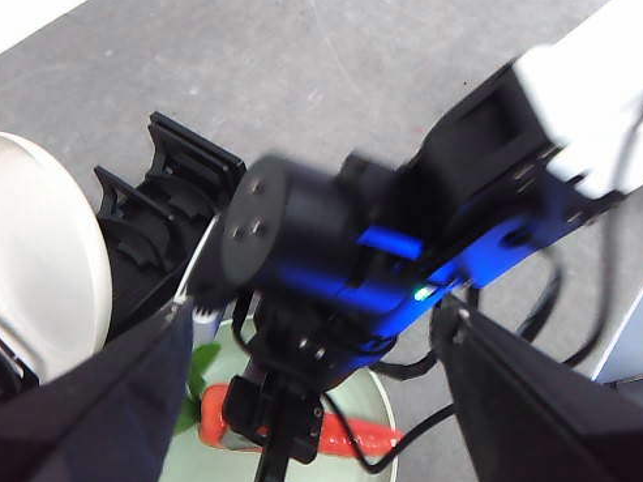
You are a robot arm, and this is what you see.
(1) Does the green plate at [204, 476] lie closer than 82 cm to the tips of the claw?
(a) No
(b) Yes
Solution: b
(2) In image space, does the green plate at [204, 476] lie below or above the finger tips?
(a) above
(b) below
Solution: b
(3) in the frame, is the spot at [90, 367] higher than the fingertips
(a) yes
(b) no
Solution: b
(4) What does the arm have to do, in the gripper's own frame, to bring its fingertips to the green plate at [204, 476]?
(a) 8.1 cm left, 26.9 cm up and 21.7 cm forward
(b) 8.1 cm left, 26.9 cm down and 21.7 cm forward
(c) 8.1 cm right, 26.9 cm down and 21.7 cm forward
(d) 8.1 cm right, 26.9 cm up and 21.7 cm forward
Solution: b
